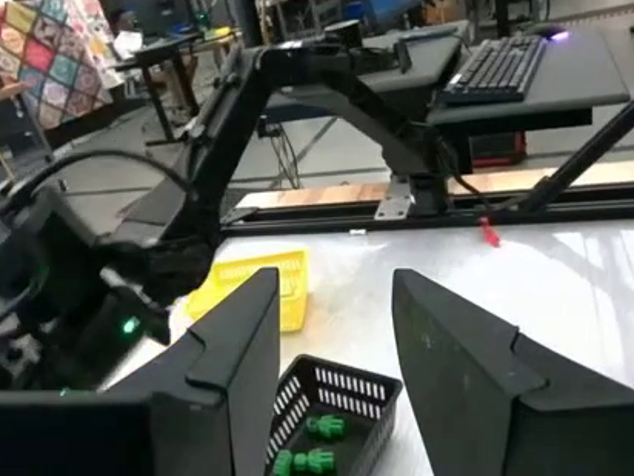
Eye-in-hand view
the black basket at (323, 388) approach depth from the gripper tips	299 millimetres
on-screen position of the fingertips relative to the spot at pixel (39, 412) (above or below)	above
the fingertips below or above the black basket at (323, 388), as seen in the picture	above
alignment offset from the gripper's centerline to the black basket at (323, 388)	right by 20 millimetres, then down by 281 millimetres
